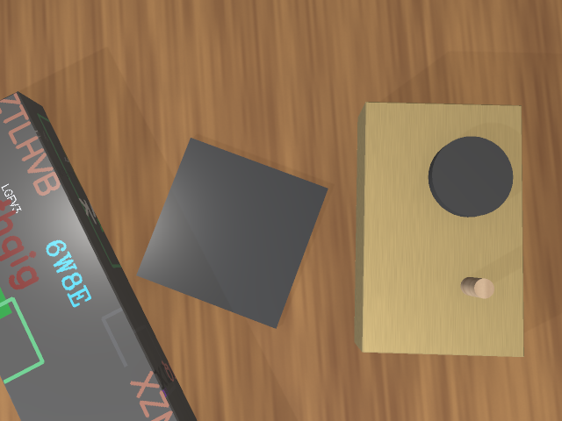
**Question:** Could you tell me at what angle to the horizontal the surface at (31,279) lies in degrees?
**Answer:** Approximately 0°

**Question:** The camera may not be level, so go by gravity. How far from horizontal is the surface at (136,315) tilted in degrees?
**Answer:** Approximately 90°

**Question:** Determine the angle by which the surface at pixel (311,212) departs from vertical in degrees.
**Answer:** Approximately 90°

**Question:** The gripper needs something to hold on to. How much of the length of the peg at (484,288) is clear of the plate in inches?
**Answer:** Approximately 0.8 inches

